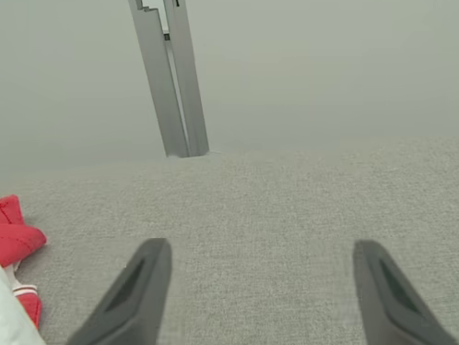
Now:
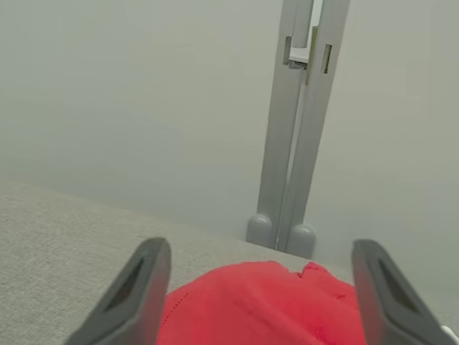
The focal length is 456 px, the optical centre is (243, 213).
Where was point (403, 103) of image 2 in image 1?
[251, 11]
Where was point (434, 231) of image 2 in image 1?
[316, 113]
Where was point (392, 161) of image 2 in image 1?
[261, 65]
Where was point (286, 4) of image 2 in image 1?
out of view
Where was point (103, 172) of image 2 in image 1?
[14, 168]
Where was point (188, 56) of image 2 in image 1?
[52, 30]
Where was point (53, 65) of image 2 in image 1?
out of view
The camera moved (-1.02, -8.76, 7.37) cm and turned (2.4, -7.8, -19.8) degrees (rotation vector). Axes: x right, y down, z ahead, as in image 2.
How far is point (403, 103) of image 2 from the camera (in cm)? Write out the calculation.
In image 1: (251, 11)
Lens distortion: small
Corrected for the turn = (251, 11) rotated by (-2.4, 7.8, 19.8) degrees = (377, 54)
Disparity in y = 54 - 103 = -49 px
Pixels from centre = 54 - 213 = -159 px
Depth = (focal length × move down - pixels from centre × move ahead) / disparity = (456 × (-8.76) - (-159) × 7.37) / (-49) = (-3994.56 - (-1171.83)) / (-49) = -2822.73 / (-49) = 57.6 cm
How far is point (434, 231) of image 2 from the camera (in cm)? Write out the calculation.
In image 1: (316, 113)
Lens distortion: small
Corrected for the turn = (316, 113) rotated by (-2.4, 7.8, 19.8) degrees = (407, 172)
Disparity in y = 172 - 231 = -59 px
Pixels from centre = 172 - 213 = -41 px
Depth = (focal length × move down - pixels from centre × move ahead) / disparity = (456 × (-8.76) - (-41) × 7.37) / (-59) = (-3994.56 - (-302.17)) / (-59) = -3692.39 / (-59) = 62.6 cm
